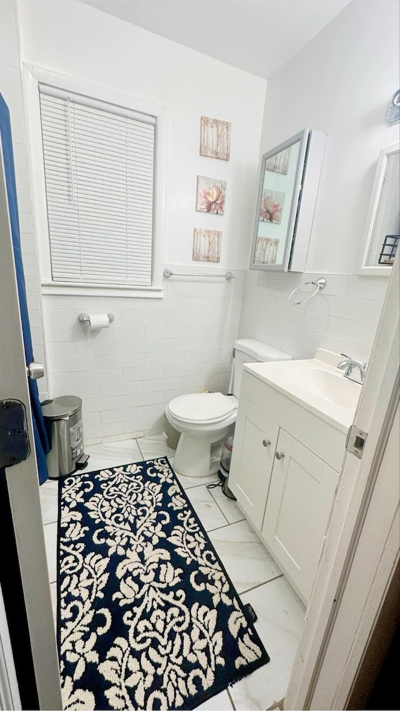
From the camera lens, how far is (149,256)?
1.88 meters

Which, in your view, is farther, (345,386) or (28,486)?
(345,386)

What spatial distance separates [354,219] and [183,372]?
1.46 m

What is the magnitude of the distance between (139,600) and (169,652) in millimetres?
209

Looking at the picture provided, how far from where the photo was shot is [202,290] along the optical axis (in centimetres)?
208

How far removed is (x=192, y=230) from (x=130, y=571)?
1956 millimetres

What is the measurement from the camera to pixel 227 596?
118 cm

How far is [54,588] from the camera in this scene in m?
1.16

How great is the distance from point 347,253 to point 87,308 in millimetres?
1518

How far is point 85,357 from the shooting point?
6.22ft

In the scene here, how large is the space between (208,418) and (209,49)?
7.07 feet

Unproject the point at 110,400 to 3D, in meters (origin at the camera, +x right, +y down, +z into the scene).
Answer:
(-0.65, 0.33, 2.04)

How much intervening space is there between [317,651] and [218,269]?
194 cm

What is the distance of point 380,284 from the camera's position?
1235 mm

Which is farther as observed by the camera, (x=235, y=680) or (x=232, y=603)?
(x=232, y=603)

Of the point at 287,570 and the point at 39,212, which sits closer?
the point at 287,570

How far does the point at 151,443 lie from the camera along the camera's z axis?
2.16 meters

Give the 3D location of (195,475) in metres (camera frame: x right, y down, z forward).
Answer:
(-0.03, 0.79, 1.86)

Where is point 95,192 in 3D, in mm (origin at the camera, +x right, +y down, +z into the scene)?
(-618, -964, 1665)

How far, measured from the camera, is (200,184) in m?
1.86

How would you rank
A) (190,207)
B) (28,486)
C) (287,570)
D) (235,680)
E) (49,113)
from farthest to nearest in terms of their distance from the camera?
1. (190,207)
2. (49,113)
3. (287,570)
4. (235,680)
5. (28,486)

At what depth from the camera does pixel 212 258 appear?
203 centimetres

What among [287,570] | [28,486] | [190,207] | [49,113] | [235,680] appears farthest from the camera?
[190,207]
